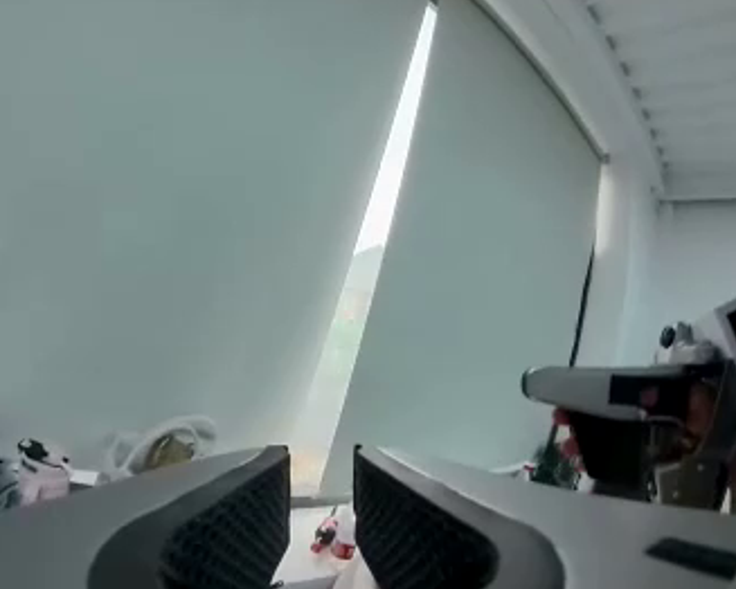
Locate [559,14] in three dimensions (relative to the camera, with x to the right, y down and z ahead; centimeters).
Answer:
(95.5, -130.3, 124.0)

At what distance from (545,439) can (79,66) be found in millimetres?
2596

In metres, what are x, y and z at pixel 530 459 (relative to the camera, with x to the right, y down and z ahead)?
(0.943, 0.947, 1.800)

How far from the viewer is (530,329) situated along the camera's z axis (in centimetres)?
157.2

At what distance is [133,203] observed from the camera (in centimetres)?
61.4

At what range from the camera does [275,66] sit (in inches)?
30.06

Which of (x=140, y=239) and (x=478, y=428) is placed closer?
(x=140, y=239)

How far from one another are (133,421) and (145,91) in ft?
2.533

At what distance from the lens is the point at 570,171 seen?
1.766 metres

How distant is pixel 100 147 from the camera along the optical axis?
1.809ft

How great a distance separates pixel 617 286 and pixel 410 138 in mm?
1731

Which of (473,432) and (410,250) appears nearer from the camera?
(410,250)

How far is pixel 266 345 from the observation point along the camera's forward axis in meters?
0.850

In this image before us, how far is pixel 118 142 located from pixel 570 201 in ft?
6.820

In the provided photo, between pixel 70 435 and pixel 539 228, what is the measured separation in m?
1.884

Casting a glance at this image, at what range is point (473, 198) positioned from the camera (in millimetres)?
1221

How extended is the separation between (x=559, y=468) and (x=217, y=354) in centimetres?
189.2

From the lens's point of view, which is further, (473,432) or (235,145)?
(473,432)

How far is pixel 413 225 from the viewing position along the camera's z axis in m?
1.044

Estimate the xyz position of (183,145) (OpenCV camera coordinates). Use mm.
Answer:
(-415, -343, 660)

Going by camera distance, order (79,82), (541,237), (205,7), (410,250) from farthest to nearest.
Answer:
(541,237), (410,250), (205,7), (79,82)

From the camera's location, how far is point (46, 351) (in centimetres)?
52.9

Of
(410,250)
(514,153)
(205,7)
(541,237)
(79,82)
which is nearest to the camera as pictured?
(79,82)
